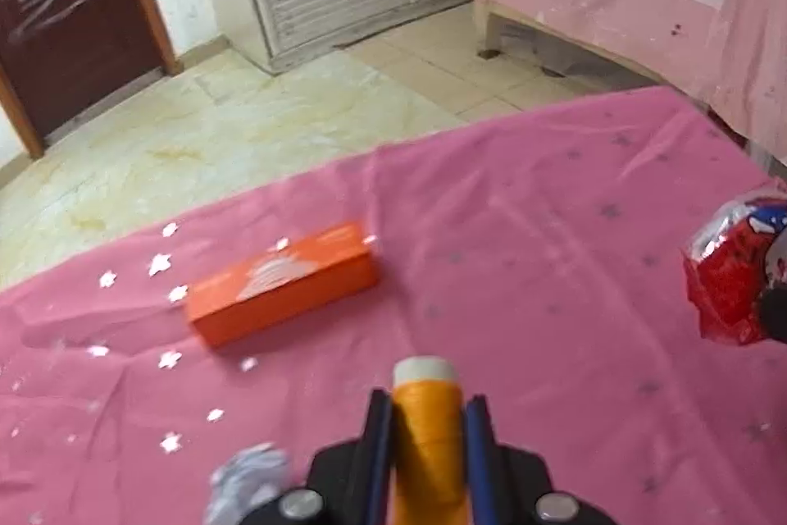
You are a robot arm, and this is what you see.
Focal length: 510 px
1. Determine the physical width of the orange box located at (280, 283).
0.033 meters.
